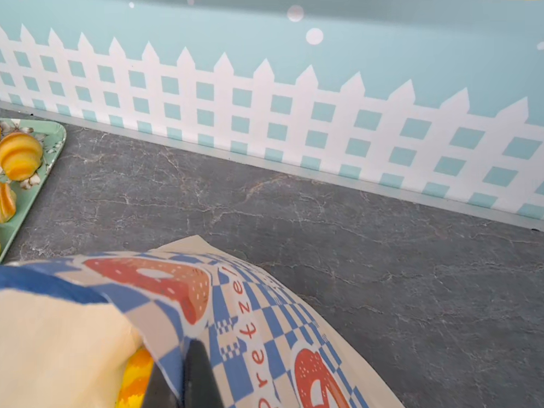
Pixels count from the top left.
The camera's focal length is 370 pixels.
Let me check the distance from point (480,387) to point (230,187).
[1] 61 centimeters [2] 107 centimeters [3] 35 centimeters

3

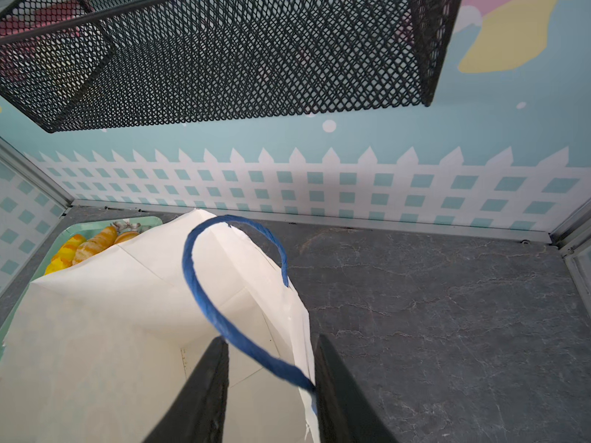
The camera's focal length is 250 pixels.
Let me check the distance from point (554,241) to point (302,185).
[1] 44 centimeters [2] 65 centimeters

1

